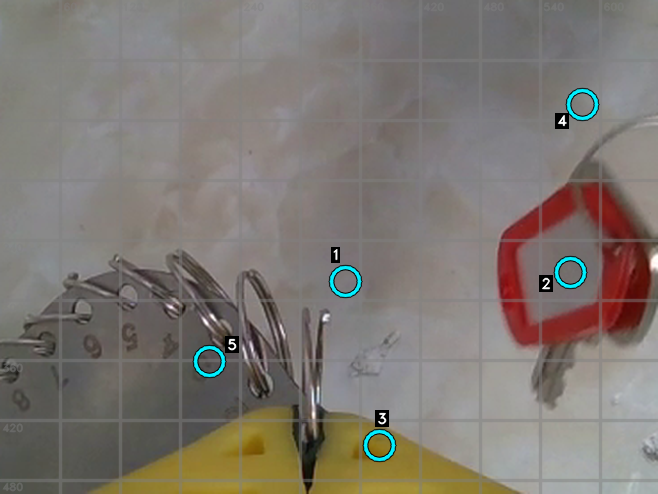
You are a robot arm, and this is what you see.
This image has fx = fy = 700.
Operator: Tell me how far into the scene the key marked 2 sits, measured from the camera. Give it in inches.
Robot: About 4.1 inches from the camera.
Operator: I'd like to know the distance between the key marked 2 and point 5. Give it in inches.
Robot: About 2.2 inches.
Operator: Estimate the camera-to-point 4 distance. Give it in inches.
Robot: Roughly 8.3 inches from the viewpoint.
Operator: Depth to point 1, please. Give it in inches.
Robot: 7.5 inches.
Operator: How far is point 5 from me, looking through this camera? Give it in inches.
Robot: Roughly 4.2 inches.
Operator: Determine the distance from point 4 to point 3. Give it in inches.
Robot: They're about 6.3 inches apart.
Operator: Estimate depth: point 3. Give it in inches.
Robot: Approximately 3.3 inches.
